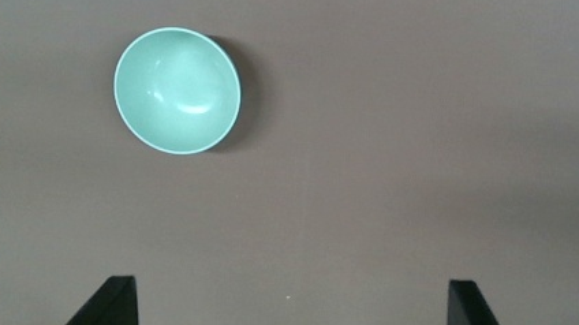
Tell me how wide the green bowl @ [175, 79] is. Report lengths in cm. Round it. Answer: 13 cm
